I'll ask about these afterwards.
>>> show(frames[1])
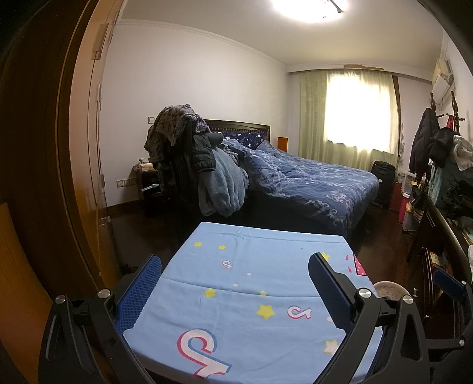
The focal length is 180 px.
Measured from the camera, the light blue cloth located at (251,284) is 41 centimeters away.
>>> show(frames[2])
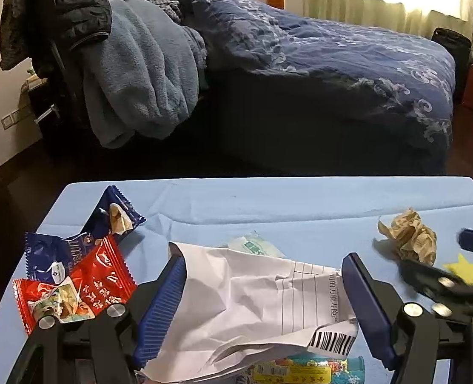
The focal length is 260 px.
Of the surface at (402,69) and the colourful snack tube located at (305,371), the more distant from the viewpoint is the surface at (402,69).
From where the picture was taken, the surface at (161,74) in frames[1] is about 177 centimeters away.
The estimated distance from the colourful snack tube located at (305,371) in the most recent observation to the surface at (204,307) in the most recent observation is 7 centimeters.
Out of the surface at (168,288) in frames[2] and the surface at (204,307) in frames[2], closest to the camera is the surface at (168,288) in frames[2].
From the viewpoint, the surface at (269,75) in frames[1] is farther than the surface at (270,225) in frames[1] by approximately 175 centimeters.
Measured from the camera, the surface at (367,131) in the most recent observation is 49 centimeters away.
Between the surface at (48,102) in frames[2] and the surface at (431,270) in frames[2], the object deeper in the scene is the surface at (48,102) in frames[2].
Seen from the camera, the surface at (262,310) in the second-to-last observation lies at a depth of 33 centimeters.
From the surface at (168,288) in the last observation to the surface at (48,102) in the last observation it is 165 centimeters.
